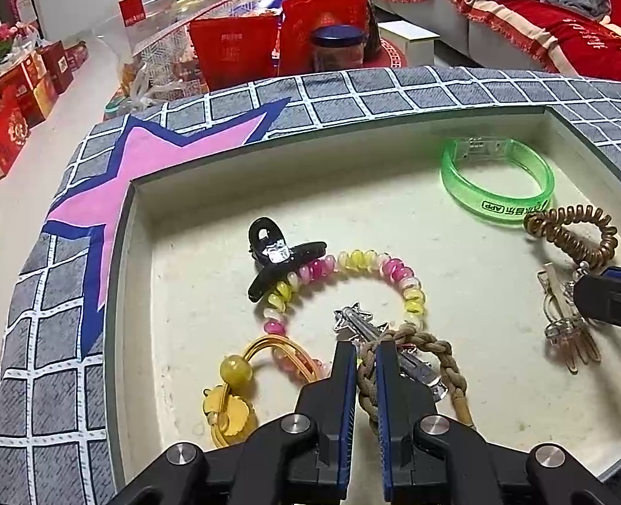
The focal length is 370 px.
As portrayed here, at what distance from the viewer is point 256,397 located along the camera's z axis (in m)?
0.143

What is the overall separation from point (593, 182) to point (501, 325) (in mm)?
137

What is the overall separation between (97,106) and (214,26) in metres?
1.621

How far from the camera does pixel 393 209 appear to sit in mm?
200

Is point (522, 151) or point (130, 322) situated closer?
point (130, 322)

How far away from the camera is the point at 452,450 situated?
2.54 inches

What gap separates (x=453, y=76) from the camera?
12.24 inches

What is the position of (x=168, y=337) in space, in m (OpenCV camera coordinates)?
(-0.069, 0.040, 0.166)

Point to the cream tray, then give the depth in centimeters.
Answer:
(483, 279), 16.6 centimeters

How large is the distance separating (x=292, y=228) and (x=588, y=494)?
17.7cm

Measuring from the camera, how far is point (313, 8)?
0.562 meters

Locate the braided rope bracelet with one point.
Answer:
(427, 344)

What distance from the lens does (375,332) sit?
149mm

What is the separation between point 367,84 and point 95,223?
0.252m

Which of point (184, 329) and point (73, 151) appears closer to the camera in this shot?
point (184, 329)

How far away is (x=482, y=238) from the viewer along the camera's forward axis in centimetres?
18.2

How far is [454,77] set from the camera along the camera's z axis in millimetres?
310

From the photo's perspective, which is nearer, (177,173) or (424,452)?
(424,452)

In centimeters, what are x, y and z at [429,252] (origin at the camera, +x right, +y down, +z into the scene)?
(6.0, 0.0, 18.0)
